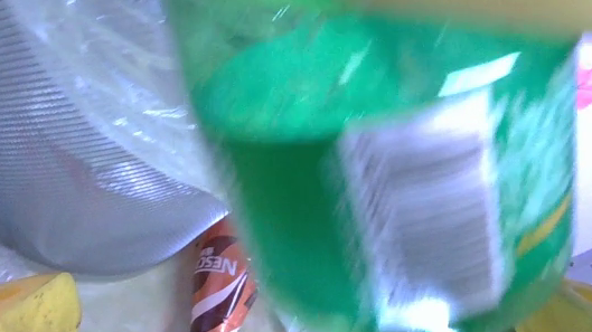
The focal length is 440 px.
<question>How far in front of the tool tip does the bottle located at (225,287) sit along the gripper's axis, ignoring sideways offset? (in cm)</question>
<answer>17.5</answer>
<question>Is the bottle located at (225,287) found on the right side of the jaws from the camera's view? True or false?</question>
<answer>false</answer>
